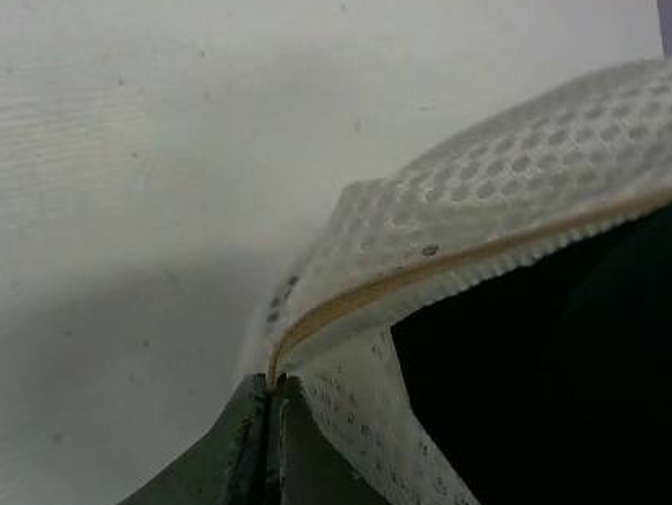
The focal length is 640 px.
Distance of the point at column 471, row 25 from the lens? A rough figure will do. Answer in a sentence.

The point at column 471, row 25 appears at a camera distance of 44 centimeters.

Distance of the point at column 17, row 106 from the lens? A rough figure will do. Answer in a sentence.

The point at column 17, row 106 appears at a camera distance of 24 centimeters.

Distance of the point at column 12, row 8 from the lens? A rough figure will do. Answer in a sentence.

The point at column 12, row 8 appears at a camera distance of 24 centimeters.

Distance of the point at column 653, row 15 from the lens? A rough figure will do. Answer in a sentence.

The point at column 653, row 15 appears at a camera distance of 65 centimeters.

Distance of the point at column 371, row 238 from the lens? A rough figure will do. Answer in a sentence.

The point at column 371, row 238 appears at a camera distance of 15 centimeters.

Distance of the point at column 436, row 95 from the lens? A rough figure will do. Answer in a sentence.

The point at column 436, row 95 appears at a camera distance of 41 centimeters.

